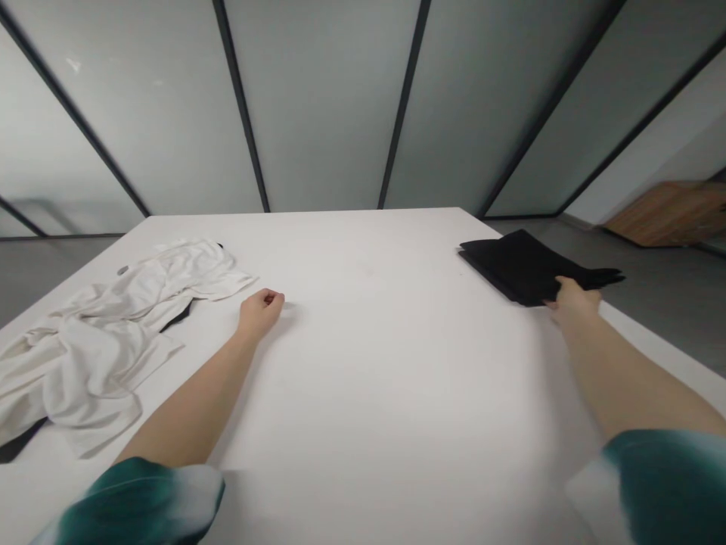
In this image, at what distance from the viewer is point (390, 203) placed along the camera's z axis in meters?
2.145

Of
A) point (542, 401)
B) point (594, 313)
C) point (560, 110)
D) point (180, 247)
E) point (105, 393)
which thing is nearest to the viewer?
point (105, 393)

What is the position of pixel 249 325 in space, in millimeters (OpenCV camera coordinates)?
(-189, 117, 362)

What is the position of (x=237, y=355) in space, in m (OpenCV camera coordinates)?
(-0.189, 0.166, 0.324)

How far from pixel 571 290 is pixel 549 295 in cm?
7.9

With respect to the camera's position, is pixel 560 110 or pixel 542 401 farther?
pixel 560 110

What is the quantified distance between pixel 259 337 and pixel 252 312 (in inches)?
2.19

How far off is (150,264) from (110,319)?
0.617ft

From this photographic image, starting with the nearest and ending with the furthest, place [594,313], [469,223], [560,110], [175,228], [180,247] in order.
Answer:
[594,313] < [180,247] < [175,228] < [469,223] < [560,110]

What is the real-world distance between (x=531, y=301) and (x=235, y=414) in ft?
2.041

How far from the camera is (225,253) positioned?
583 millimetres

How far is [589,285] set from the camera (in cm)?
55.7

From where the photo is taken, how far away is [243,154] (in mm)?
1556

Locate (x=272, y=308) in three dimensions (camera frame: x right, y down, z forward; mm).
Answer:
(-163, 86, 395)

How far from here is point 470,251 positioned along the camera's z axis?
71.0cm

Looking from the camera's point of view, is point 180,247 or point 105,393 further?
point 180,247

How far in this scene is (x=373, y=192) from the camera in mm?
2081

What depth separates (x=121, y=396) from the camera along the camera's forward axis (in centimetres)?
27.6

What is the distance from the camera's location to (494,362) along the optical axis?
0.430 metres

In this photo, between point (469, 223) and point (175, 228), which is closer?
point (175, 228)

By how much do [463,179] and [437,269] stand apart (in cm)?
178.9

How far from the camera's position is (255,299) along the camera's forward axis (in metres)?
0.397

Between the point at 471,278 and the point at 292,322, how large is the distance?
1.458ft
